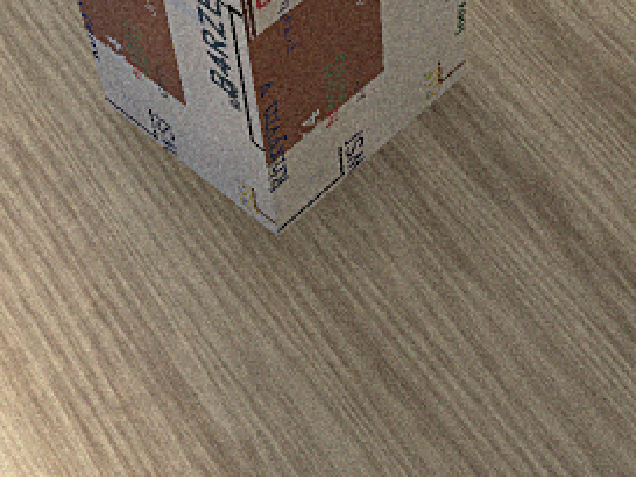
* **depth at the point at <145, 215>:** 42.8 cm.
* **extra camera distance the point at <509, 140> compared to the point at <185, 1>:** 7.1 cm.
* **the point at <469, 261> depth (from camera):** 41.1 cm.
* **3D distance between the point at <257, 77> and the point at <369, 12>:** 3.9 cm.
